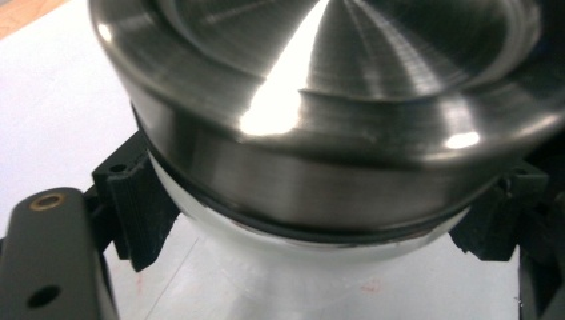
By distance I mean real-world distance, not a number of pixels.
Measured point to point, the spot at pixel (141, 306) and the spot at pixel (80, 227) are 0.138 metres apart.
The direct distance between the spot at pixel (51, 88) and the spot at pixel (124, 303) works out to 0.212 metres.
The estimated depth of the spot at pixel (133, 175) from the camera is 0.072 metres.
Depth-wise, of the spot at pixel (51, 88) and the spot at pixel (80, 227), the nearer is the spot at pixel (80, 227).
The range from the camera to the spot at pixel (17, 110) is 0.247 metres.
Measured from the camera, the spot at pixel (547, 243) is 0.065 metres away.
